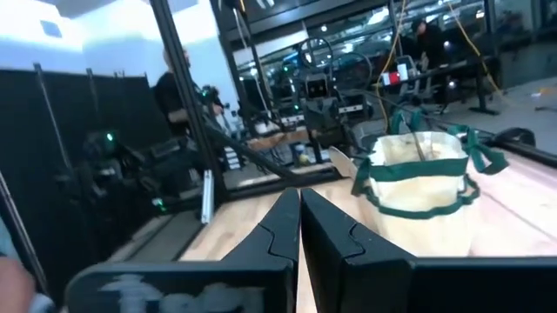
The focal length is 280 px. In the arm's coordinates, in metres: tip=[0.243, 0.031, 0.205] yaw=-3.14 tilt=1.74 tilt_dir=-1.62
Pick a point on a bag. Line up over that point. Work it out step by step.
Bag: at (422, 192)
Spot straight below the gripper: below the image
Offset right in the image ≈ 0.126 m
Offset up in the image ≈ 0.200 m
Image right, in the arm's axes = (cos(yaw), sin(yaw)) = (cos(-3.14), sin(-3.14)) = (-1.000, -0.002)
Image up, in the arm's axes = (-sin(yaw), cos(yaw)) = (0.002, -1.000)
Move = offset right · image right + offset up · image up = 0.126 · (-1.000, -0.002) + 0.200 · (0.002, -1.000) = (-0.126, -0.200) m
Goal = tip + move = (0.243, 0.031) + (-0.126, -0.200) = (0.117, -0.169) m
Distance to move = √((-0.126)² + (-0.200)²) = 0.236 m
Lined up already (within 0.02 m)? 0.236 ≥ 0.02, so no
